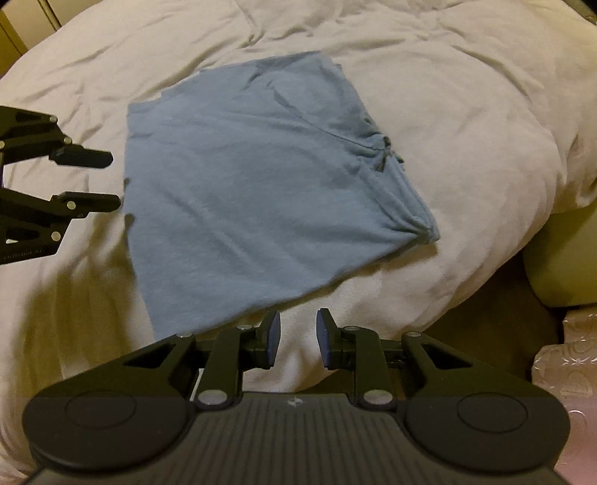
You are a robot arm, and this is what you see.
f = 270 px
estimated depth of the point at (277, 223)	214 mm
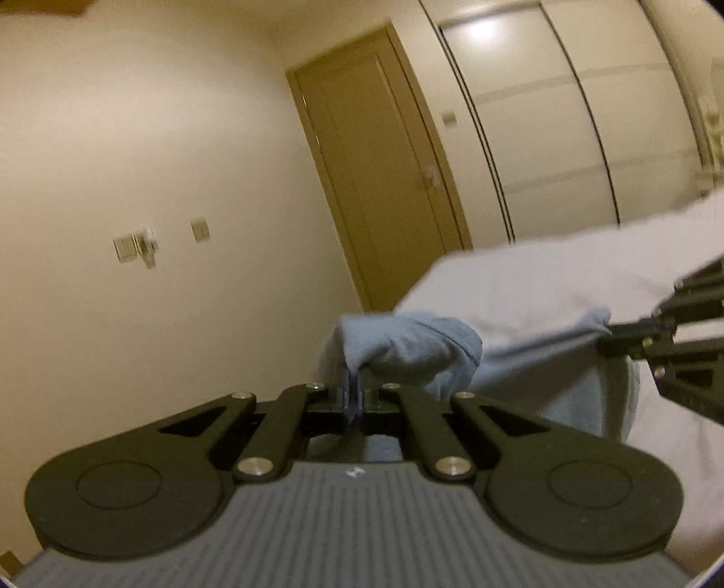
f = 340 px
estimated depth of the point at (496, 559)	36 mm
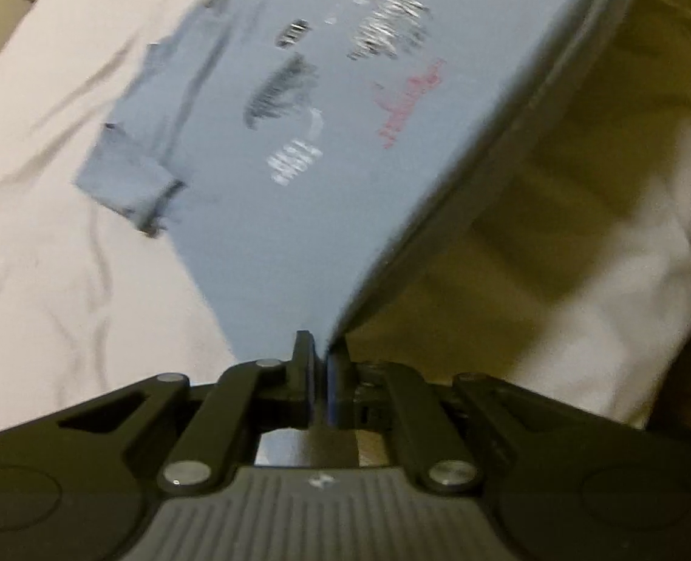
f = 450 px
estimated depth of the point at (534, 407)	84 mm
